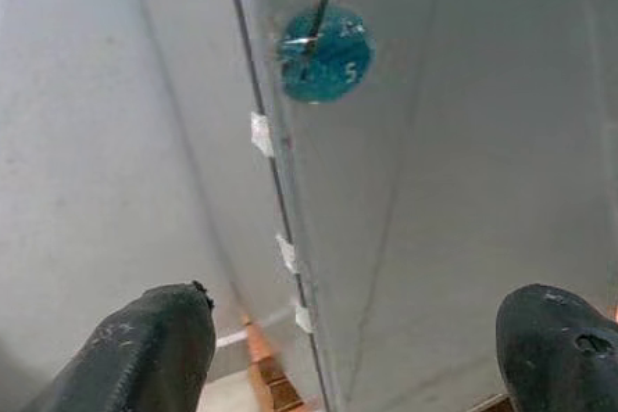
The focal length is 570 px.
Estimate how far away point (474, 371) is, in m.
0.697
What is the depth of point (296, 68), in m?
0.400
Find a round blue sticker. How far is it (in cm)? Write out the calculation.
Pixel: (327, 53)
Edges: (320, 24), (332, 101)
Apparent size = √((332 - 320)² + (101 - 24)²) = 78 px
Physical size ≈ 5.4 cm
Depth = focal length · physical size / apparent size = 570 · 5.4 / 78 = 39.5 cm
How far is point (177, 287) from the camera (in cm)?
10.0
